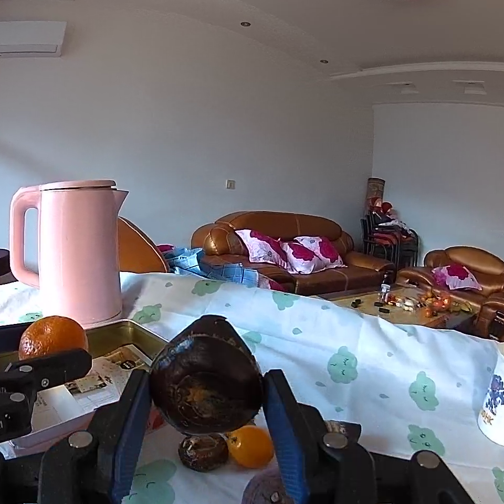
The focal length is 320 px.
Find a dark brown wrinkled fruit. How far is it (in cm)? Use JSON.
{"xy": [205, 384], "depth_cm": 10.8}
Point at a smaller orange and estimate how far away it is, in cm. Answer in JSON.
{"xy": [249, 443], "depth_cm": 23.1}
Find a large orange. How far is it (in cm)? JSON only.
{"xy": [50, 334], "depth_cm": 18.0}
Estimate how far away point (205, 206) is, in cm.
293.6
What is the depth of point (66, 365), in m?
0.167
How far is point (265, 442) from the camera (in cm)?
23.3
